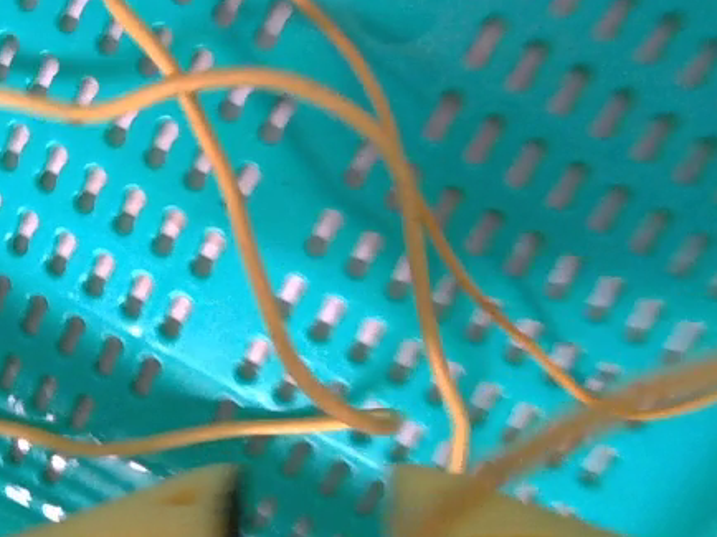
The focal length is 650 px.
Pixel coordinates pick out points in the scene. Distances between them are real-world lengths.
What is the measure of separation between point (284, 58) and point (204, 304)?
5.1cm

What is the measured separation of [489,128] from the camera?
0.397 ft

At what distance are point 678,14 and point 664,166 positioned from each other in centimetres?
2.6

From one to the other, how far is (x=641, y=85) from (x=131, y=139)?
0.095 m

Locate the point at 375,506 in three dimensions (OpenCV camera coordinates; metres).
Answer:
(0.003, 0.050, 0.139)

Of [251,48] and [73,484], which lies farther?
[73,484]

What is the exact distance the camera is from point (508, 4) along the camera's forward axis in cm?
11.6

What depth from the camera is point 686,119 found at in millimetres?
119

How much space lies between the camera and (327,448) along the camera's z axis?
137 mm

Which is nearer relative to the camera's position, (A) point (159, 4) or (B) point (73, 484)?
(A) point (159, 4)

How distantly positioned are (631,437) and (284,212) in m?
0.082

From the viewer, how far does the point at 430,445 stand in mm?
136

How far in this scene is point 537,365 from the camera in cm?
13.1

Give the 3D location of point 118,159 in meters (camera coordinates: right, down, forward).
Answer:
(-0.048, -0.022, 0.125)

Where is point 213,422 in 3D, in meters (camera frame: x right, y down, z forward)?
(-0.031, 0.032, 0.136)

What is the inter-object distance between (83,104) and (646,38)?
0.345ft

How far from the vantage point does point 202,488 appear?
8.1cm

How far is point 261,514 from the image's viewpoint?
0.141 m

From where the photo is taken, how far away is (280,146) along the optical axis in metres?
0.123

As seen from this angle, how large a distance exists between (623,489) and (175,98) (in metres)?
0.118
